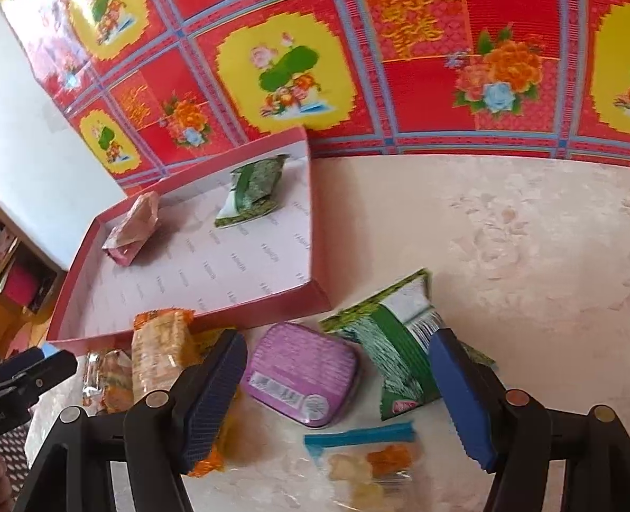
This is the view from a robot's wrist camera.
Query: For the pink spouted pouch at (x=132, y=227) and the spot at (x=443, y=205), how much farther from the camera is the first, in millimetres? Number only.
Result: 57
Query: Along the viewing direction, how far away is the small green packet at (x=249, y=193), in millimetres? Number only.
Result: 244
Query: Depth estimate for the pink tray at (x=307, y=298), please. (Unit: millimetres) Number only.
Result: 175
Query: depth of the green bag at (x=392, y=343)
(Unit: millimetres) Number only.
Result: 134
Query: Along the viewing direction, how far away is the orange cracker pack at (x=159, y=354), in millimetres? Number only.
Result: 159
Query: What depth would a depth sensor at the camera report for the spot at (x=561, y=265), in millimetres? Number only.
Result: 148
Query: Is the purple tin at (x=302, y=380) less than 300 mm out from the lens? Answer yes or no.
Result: yes
